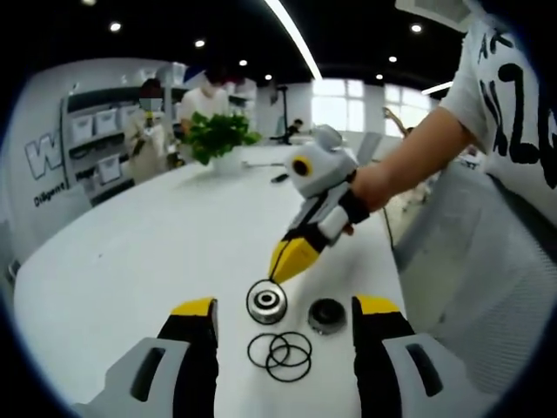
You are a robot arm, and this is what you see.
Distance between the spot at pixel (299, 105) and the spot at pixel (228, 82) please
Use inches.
About 84.2 inches apart.
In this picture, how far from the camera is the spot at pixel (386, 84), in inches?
Estimated at 135.3 inches.
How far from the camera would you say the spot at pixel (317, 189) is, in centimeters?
The camera is 23.2 centimeters from the spot at pixel (317, 189).
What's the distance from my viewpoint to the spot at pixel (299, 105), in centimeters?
That's 434.8 centimeters.
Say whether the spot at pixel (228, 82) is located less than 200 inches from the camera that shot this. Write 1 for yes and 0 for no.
1
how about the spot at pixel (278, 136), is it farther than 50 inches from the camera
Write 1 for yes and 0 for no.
1
